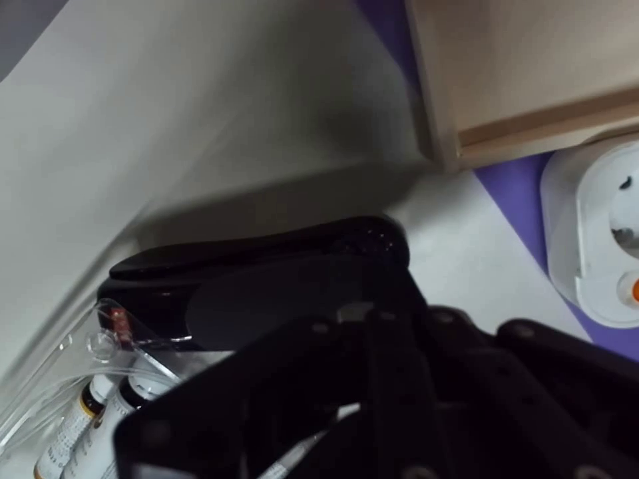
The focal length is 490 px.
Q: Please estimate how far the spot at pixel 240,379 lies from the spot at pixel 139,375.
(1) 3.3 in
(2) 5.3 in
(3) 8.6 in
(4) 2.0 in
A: 2
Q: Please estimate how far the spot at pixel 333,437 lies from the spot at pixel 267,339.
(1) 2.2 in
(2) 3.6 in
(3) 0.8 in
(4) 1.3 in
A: 4
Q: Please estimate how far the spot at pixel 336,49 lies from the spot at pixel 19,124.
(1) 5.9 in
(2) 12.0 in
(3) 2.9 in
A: 1
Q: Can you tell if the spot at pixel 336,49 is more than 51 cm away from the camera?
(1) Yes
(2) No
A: 2
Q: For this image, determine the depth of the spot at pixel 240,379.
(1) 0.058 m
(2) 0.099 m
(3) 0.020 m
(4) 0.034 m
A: 2
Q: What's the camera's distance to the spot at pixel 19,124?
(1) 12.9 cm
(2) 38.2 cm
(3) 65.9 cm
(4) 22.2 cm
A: 4
